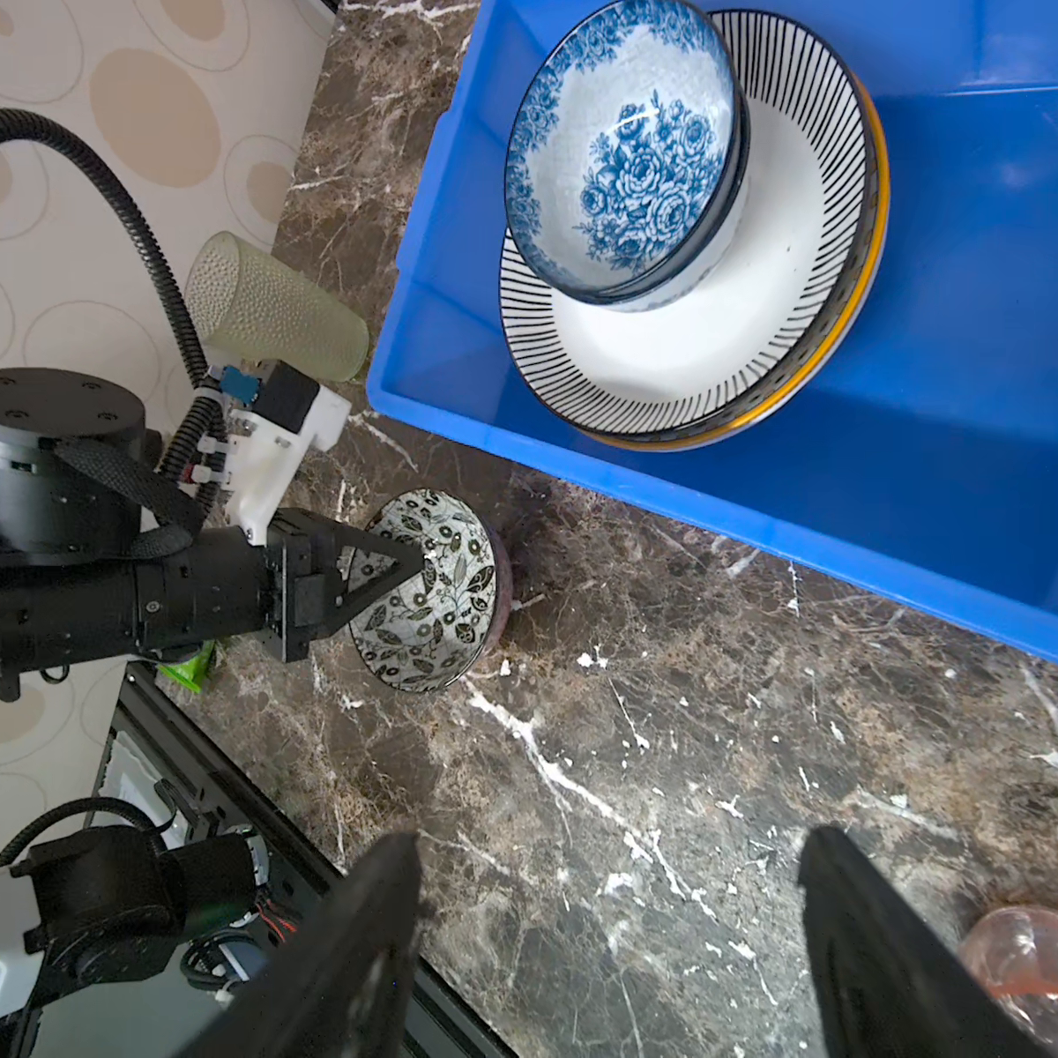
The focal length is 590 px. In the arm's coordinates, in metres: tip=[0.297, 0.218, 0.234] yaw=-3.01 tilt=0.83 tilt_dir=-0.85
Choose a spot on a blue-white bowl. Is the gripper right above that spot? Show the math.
Blue-white bowl: at (625, 160)
Going straight down, the gripper lands at: (849, 718)
Offset right in the picture: about -0.076 m
Offset up in the picture: about 0.260 m
Picture right, in the arm's axes = (cos(yaw), sin(yaw)) = (cos(-3.01), sin(-3.01)) = (-0.991, -0.131)
Picture up, in the arm's axes = (-sin(yaw), cos(yaw)) = (0.131, -0.991)
Move = offset right * picture right + offset up * picture up = -0.076 * (-0.991, -0.131) + 0.260 * (0.131, -0.991) = (0.109, -0.248) m
New position = tip + move = (0.297, 0.218) + (0.109, -0.248) = (0.406, -0.030) m
Length of the move = sqrt(0.109^2 + (-0.248)^2) = 0.271 m
Lined up (within 0.02 m)? 0.271 >= 0.02, so no
